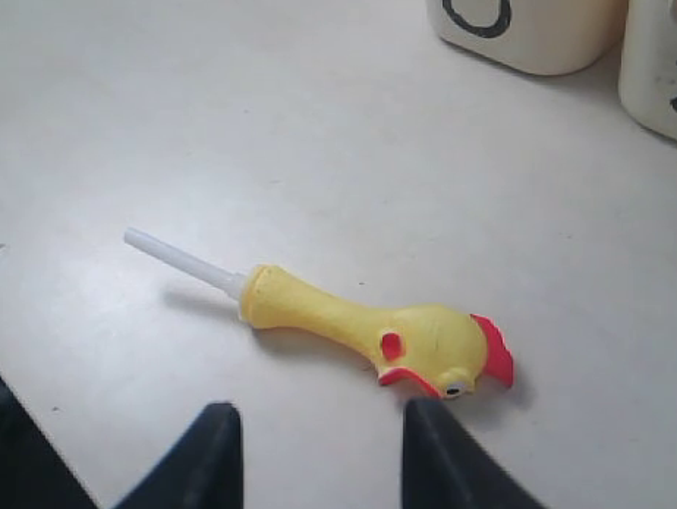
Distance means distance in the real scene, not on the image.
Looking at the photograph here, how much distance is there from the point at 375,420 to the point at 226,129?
0.940ft

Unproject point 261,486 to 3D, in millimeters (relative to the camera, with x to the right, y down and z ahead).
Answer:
(-42, 127, 396)

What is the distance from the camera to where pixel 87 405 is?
1.453 ft

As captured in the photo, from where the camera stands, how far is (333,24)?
659 mm

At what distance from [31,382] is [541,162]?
0.38 m

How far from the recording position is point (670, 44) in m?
0.46

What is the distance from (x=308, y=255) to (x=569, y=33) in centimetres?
25.7

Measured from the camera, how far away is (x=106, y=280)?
503mm

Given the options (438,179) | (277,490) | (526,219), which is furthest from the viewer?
(438,179)

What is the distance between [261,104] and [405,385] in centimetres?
28.8

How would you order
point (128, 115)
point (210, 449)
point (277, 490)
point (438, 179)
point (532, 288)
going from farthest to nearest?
point (128, 115) → point (438, 179) → point (532, 288) → point (277, 490) → point (210, 449)

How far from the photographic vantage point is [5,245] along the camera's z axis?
0.54 metres

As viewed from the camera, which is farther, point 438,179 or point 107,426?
point 438,179

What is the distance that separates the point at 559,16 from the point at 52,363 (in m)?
0.43

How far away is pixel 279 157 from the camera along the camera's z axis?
55.9cm

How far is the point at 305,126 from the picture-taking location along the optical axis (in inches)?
22.71

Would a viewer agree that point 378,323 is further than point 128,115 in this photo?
No

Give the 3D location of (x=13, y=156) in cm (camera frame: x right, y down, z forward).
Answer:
(-27.1, -8.2, 60.2)

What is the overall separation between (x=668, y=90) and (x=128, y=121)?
1.361 feet

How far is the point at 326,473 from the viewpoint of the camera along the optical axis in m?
0.40

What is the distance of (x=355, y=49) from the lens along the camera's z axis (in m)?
0.63

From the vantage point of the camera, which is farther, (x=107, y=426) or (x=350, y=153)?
(x=350, y=153)

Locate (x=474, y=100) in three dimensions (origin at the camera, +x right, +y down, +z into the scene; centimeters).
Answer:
(10.6, -12.0, 56.9)
